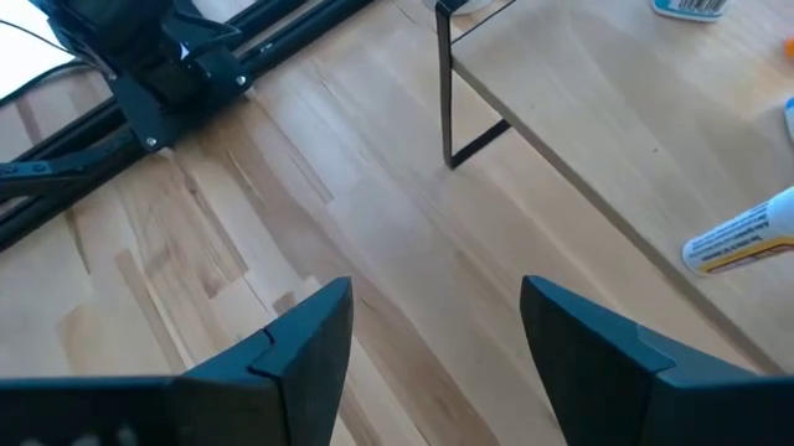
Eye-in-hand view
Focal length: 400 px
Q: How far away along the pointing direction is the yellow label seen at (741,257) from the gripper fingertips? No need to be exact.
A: 2 inches
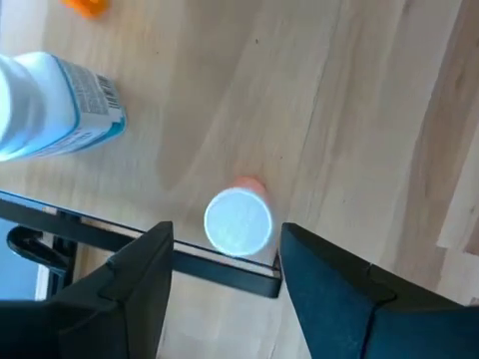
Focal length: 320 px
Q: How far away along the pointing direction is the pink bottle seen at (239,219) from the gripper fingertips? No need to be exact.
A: 1 inch
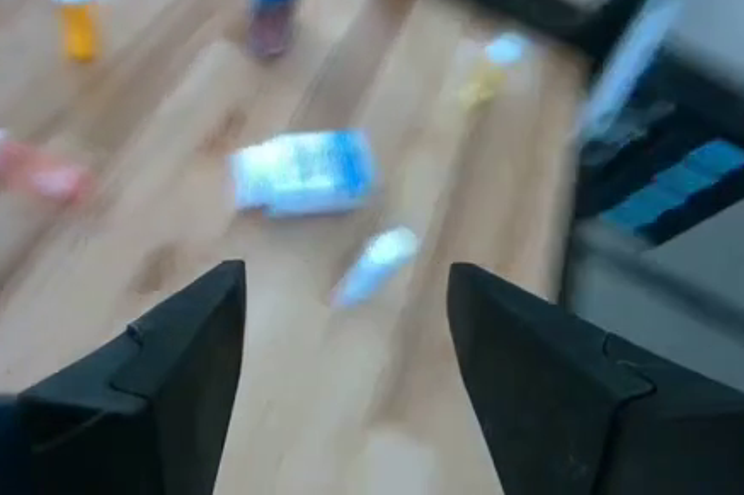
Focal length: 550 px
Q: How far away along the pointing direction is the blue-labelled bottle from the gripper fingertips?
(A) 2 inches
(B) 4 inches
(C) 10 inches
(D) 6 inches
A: C
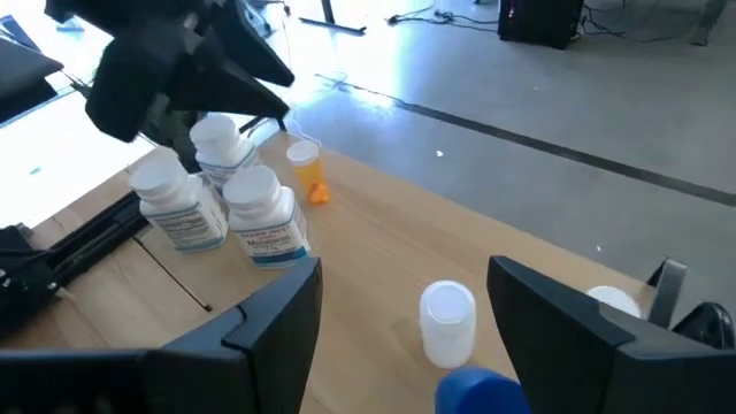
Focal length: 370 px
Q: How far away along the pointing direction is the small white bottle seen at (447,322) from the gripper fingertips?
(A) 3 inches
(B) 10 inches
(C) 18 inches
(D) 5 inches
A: A
